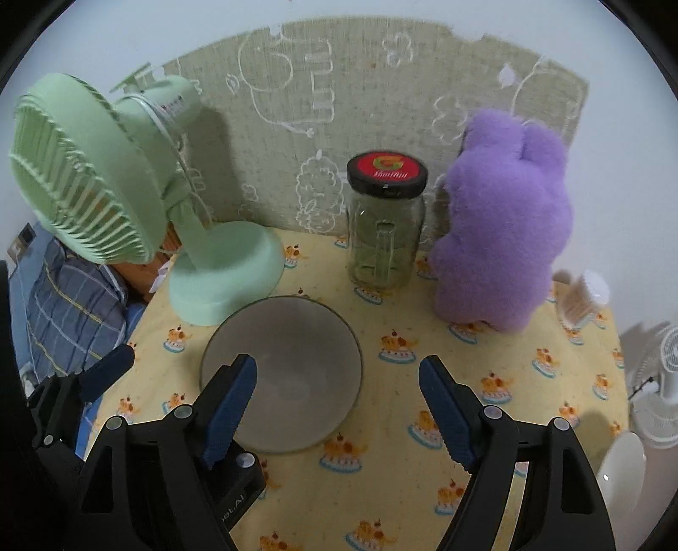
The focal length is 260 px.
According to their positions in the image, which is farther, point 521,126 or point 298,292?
point 298,292

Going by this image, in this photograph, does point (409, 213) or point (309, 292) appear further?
point (309, 292)

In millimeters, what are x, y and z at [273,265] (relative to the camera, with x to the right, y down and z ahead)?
(-78, -30, 311)

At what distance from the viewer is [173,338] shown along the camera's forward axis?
0.269m

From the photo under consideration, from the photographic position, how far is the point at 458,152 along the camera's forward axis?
223 millimetres

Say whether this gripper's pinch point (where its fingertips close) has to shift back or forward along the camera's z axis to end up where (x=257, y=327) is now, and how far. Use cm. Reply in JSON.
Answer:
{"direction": "forward", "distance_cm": 8.3}

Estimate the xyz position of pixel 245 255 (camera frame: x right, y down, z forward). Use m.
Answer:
(-0.116, -0.044, 0.312)

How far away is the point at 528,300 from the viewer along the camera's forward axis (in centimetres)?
19.9

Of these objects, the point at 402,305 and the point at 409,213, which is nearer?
the point at 409,213

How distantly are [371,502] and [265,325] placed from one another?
0.594ft

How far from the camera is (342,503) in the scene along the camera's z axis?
6.58 inches

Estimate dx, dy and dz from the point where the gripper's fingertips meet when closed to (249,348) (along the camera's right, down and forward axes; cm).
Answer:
(-7.6, 1.2, 8.1)

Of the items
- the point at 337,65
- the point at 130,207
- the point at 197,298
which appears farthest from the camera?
the point at 197,298

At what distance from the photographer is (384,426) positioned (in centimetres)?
20.8

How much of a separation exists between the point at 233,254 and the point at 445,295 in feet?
0.841

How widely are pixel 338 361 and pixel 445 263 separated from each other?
135mm

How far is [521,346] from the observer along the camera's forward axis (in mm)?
239

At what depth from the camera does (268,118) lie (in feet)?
0.794

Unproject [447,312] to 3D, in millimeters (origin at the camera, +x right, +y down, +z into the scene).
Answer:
(114, 23, 256)

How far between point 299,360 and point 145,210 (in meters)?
0.165

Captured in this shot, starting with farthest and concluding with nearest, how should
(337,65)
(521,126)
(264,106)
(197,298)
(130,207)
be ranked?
(197,298) → (264,106) → (337,65) → (521,126) → (130,207)

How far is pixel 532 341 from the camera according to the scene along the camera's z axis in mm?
240

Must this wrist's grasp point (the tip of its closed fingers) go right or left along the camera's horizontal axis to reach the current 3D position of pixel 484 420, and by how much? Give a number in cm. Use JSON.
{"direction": "right", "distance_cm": 4.7}

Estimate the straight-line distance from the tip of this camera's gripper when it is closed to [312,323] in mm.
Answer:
83

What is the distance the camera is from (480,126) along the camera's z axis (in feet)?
0.577

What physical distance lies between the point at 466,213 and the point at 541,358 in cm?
19.1

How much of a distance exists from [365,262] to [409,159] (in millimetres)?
110
